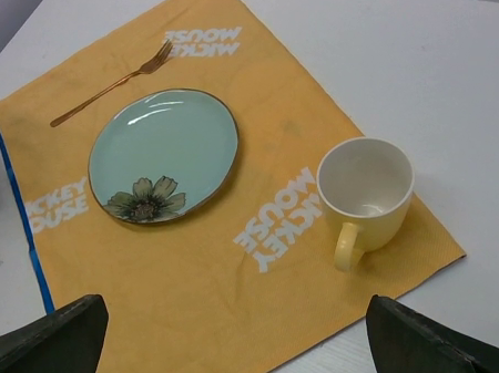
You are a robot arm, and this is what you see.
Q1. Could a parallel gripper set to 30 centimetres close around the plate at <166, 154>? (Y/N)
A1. Y

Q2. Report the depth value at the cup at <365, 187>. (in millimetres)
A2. About 430 millimetres from the camera.

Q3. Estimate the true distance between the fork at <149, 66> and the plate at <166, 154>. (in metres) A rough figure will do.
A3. Straight line: 0.17 metres.

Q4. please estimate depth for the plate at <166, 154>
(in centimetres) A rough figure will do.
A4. 55 centimetres, roughly.

